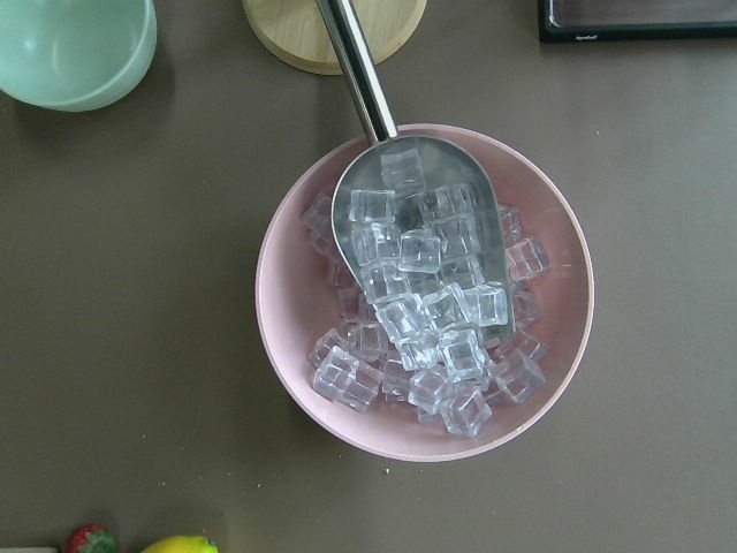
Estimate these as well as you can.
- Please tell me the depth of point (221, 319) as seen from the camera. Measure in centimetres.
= 41.6
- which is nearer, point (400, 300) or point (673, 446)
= point (400, 300)
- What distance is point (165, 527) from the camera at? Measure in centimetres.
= 40.6
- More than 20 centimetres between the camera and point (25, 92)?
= yes
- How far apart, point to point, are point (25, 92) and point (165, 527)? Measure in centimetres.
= 34.3
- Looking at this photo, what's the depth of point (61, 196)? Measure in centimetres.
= 43.1
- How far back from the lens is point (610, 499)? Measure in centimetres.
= 39.1
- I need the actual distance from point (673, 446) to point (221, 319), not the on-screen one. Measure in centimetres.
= 35.2
